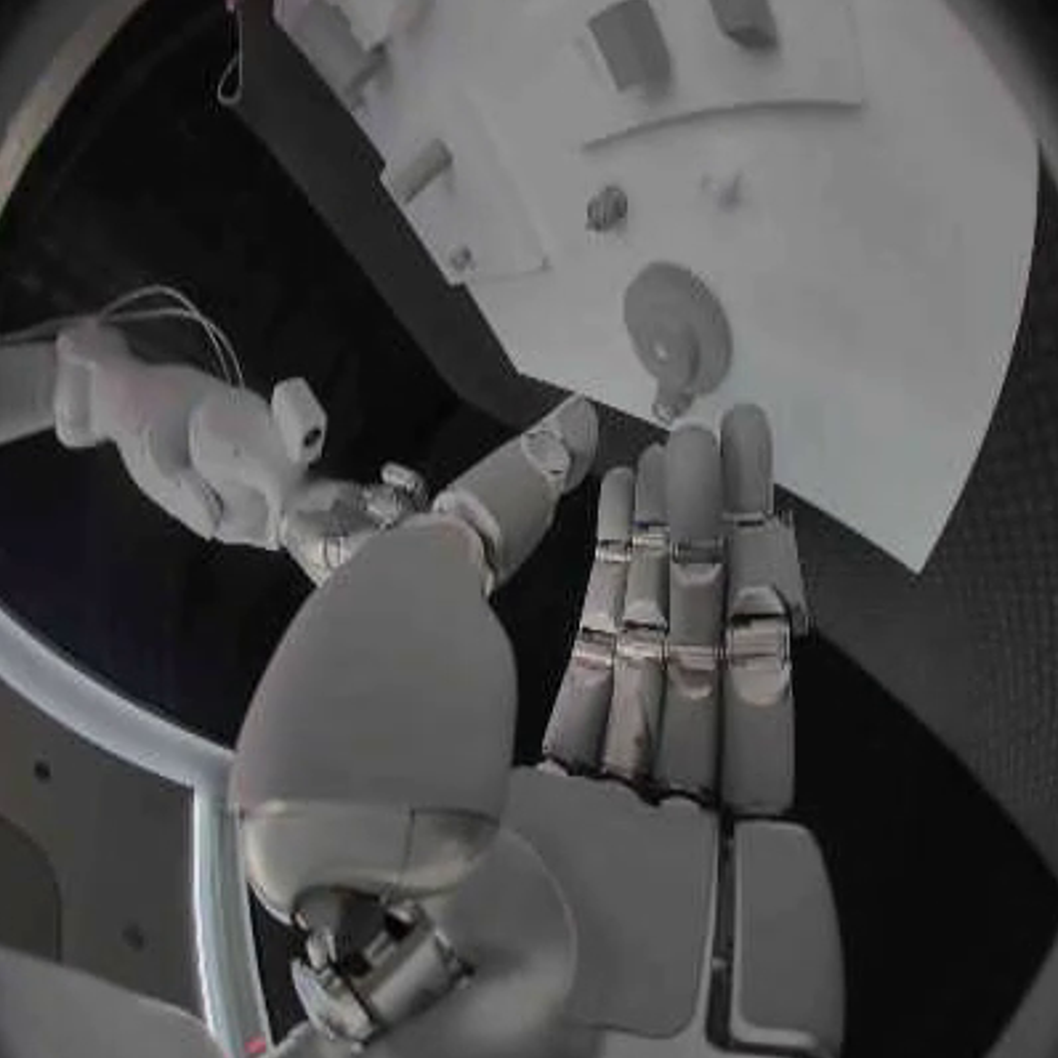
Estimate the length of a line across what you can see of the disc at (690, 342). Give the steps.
Physical span ~ 5.8 cm
Endpoints: (631, 283), (725, 377)
Apparent span = sqrt((725 - 631)**2 + (377 - 283)**2) = 133 px
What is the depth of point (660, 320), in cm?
14.7
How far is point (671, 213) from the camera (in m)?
0.112
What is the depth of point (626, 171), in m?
0.110
